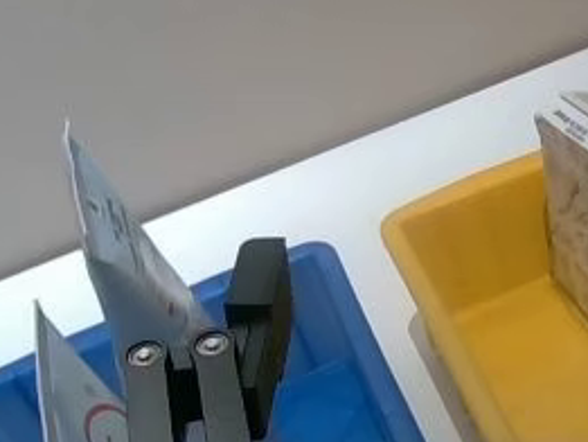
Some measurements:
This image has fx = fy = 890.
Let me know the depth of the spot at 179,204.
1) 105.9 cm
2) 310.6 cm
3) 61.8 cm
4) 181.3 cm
3
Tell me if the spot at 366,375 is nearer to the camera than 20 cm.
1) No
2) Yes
1
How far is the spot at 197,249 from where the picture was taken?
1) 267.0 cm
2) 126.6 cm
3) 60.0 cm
3
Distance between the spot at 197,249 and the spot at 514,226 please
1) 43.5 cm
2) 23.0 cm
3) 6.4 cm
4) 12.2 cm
2
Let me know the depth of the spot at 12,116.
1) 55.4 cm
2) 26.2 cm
1
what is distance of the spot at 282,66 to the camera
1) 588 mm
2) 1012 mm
1
